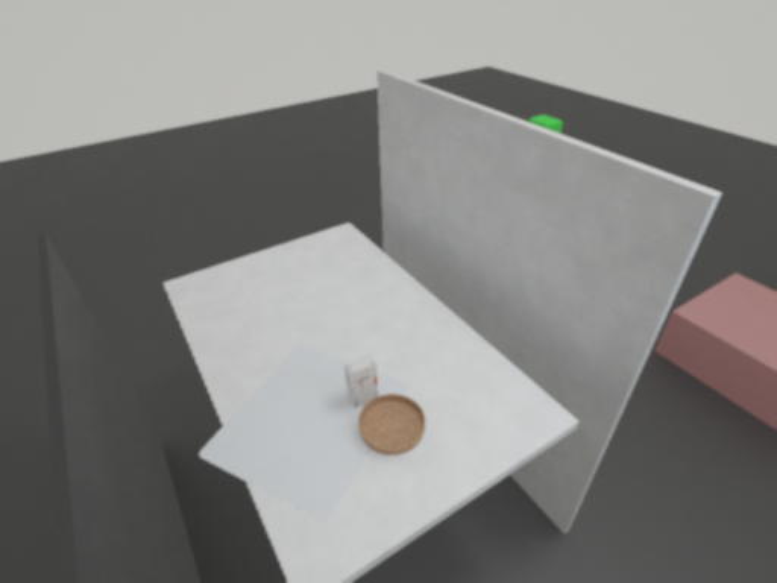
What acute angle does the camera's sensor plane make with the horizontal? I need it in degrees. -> 52
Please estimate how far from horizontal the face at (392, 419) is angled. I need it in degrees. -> 0
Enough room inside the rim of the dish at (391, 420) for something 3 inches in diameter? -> Yep
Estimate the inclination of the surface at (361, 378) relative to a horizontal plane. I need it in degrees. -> 89
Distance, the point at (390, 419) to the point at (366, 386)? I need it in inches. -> 4
